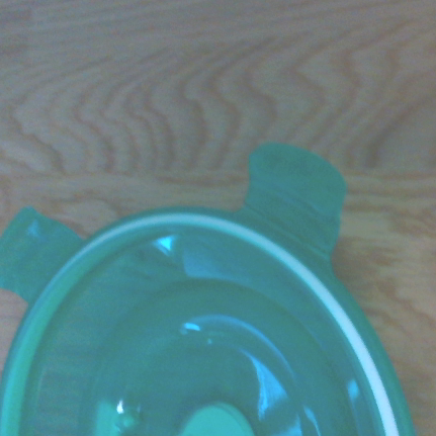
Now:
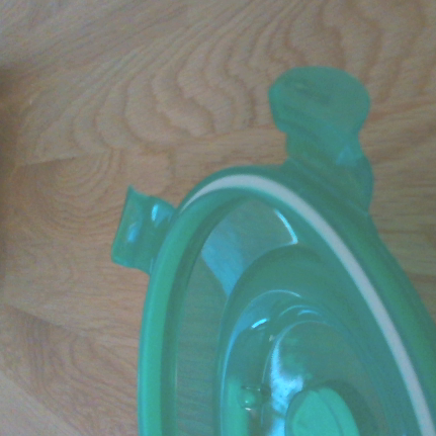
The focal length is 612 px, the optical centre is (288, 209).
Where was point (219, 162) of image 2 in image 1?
[67, 199]
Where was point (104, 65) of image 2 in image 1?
out of view
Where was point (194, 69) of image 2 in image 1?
[37, 108]
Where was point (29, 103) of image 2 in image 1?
out of view
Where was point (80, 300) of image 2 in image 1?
out of view
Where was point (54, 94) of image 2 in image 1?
out of view
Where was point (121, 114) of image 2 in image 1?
out of view
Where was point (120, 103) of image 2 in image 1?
out of view
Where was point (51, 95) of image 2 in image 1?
out of view
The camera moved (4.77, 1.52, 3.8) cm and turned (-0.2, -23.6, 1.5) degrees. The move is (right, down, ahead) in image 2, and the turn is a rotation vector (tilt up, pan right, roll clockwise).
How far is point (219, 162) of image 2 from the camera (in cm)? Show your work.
In image 1: (67, 199)
Lens distortion: small
Corrected for the turn = (67, 199) rotated by (0.2, 23.6, -1.5) degrees = (328, 200)
Shift in x = 328 - 219 = 109 px
Pixels from centre = 328 - 288 = 40 px
Depth = (focal length · move right - pixels from centre · move ahead) / shift = (612 · 4.77 - 40 · 3.8) / 109 = (2919.24 - 152) / 109 = 2767.24 / 109 = 25.4 cm
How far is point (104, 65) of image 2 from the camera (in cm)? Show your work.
In image 1: out of view, so can't triangulate
Depth ≈ 34.5 cm
